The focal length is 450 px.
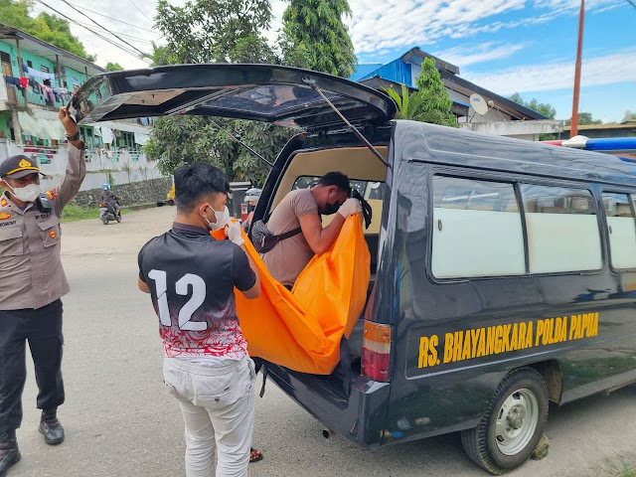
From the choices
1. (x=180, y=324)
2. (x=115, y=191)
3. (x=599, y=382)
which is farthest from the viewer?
(x=115, y=191)

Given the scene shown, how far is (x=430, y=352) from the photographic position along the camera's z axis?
227 centimetres

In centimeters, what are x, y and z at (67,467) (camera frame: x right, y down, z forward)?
(-155, 142, 279)

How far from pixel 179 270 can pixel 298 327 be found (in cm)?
82

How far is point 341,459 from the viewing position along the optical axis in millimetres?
2879

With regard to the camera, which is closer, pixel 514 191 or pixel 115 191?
pixel 514 191

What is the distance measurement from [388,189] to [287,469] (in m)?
1.82

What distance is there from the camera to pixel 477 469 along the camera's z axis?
109 inches

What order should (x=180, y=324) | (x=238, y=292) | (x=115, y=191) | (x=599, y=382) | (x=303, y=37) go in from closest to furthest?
1. (x=180, y=324)
2. (x=238, y=292)
3. (x=599, y=382)
4. (x=303, y=37)
5. (x=115, y=191)

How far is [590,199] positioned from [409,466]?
2112mm

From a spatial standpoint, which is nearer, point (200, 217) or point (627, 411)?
point (200, 217)

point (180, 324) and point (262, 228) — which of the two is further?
point (262, 228)

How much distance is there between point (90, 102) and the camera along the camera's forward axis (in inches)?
84.9

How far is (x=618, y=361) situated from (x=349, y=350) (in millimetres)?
2042

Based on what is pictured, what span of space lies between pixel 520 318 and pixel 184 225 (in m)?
1.89

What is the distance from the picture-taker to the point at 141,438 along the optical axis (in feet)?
10.1

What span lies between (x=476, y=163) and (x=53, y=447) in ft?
10.6

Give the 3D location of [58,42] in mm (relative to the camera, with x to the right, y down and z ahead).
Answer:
(-20756, -15676, 36000)

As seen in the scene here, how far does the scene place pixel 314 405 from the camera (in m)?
2.51

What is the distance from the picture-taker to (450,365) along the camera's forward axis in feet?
7.70

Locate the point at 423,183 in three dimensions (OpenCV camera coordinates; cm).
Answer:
(53, -28, 228)

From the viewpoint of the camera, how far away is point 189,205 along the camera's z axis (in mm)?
1909

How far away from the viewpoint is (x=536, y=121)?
17344mm
